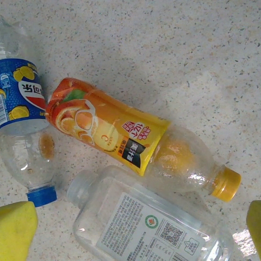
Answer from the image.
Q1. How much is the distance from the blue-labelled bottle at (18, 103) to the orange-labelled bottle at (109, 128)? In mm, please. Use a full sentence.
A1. The blue-labelled bottle at (18, 103) and the orange-labelled bottle at (109, 128) are 115 millimeters apart.

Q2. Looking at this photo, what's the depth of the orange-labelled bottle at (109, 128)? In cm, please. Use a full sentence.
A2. The camera sees the orange-labelled bottle at (109, 128) at a depth of 20.4 centimeters.

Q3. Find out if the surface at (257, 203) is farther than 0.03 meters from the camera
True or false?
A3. true

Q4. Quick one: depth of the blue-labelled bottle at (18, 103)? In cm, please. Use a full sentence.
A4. The camera sees the blue-labelled bottle at (18, 103) at a depth of 24.0 centimeters.

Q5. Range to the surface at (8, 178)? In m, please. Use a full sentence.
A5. The distance from the camera to the surface at (8, 178) is 0.300 meters.

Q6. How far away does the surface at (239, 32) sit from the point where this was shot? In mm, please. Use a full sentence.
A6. The camera sees the surface at (239, 32) at a depth of 236 millimeters.

